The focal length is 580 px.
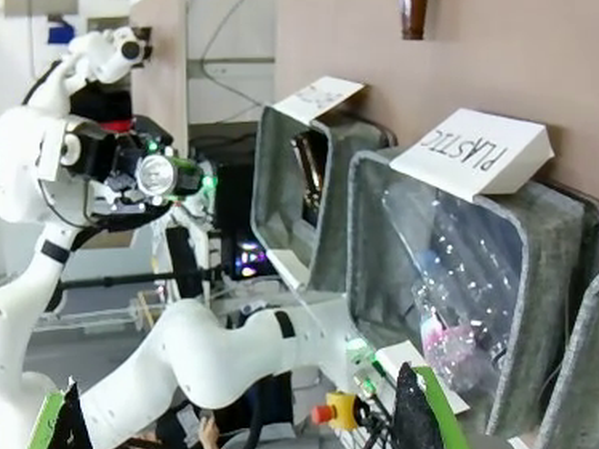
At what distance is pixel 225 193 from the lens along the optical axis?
6.742 feet

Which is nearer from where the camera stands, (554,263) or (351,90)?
(554,263)

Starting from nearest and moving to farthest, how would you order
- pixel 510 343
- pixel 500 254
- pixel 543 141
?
pixel 510 343
pixel 543 141
pixel 500 254

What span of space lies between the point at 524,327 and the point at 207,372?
0.582 meters

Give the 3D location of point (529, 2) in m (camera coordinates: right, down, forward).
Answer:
(0.220, -0.207, 0.494)

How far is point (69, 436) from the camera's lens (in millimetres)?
122

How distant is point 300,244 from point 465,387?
1.383 ft

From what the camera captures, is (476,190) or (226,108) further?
(226,108)

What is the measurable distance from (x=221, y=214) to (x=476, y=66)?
1.618 metres

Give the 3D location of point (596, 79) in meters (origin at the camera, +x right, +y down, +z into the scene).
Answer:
(0.252, -0.122, 0.438)

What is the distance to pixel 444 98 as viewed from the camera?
0.635 meters

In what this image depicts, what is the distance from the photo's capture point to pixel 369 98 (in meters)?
0.786

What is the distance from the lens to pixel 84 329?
452.0 cm

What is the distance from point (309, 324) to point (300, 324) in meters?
0.018

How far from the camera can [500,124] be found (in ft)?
1.676

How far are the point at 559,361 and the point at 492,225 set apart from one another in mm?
162

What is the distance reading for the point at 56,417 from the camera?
4.70 inches

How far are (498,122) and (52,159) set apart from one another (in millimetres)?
561

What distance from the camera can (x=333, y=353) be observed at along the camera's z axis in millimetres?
1013

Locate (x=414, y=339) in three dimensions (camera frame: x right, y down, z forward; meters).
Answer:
(0.136, 0.132, 0.667)

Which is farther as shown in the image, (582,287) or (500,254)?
(500,254)

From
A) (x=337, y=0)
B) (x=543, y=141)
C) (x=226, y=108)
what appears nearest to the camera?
(x=543, y=141)

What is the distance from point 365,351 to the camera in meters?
1.014
